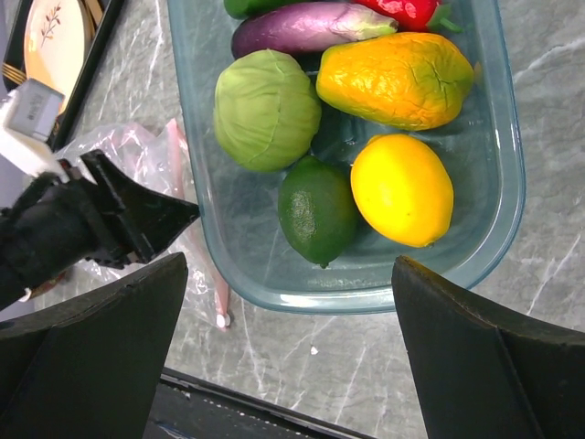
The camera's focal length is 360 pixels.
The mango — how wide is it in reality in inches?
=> 2.4 inches
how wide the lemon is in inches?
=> 3.3 inches
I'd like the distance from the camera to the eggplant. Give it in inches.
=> 11.1 inches
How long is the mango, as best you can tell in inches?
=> 4.2 inches
